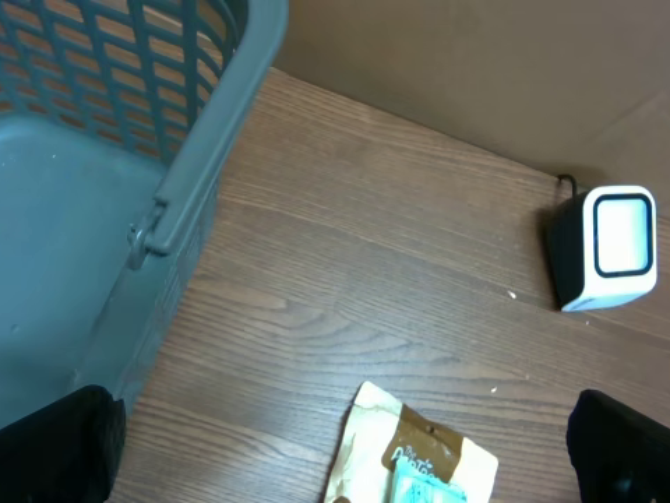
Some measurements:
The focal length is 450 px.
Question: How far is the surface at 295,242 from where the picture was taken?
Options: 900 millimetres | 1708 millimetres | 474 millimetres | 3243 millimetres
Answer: 474 millimetres

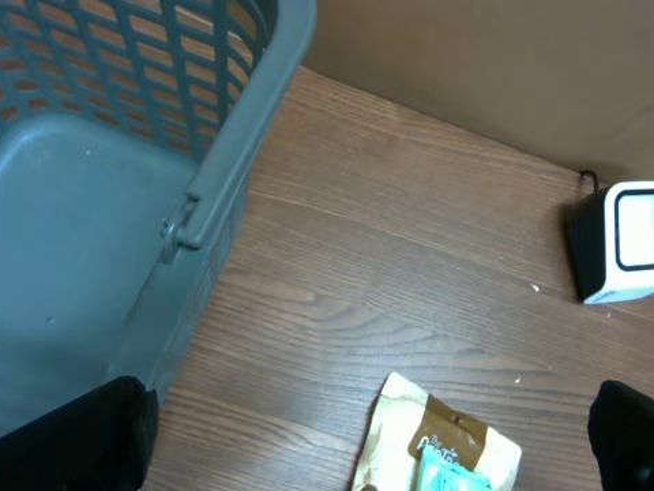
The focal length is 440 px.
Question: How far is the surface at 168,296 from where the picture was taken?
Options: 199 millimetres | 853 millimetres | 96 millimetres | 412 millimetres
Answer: 199 millimetres

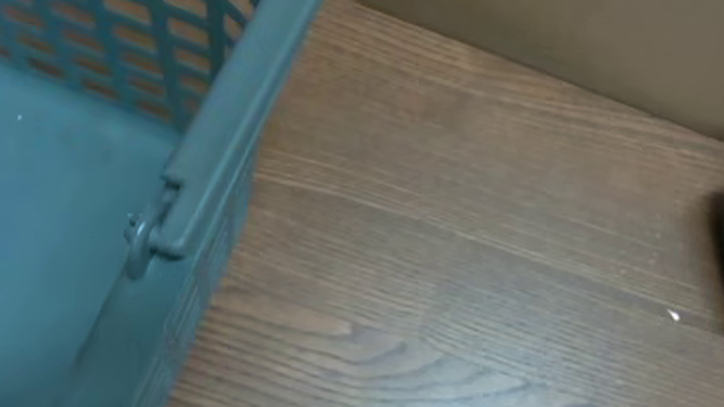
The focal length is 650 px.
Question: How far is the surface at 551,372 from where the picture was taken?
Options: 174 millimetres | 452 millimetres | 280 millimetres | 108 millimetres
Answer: 452 millimetres

